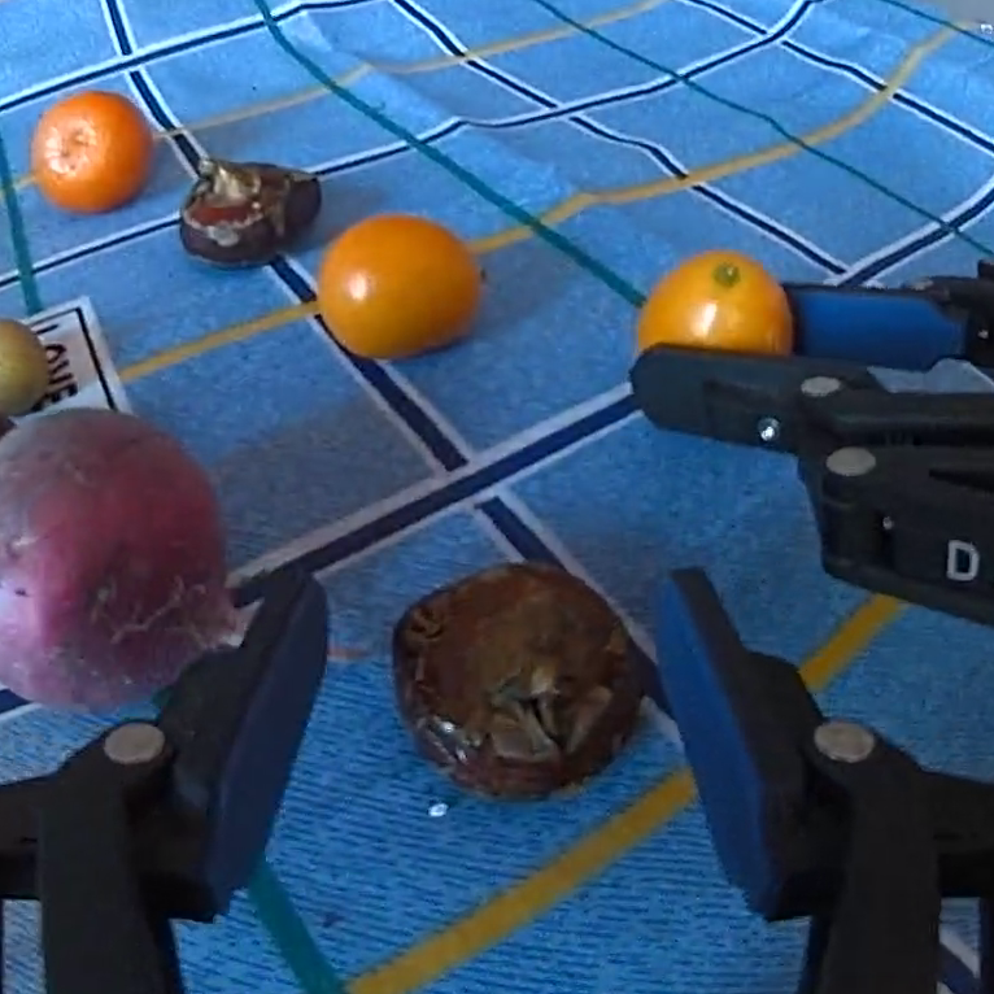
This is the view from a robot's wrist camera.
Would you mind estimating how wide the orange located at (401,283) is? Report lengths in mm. Around 40 mm.
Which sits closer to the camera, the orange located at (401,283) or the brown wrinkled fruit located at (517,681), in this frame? The brown wrinkled fruit.
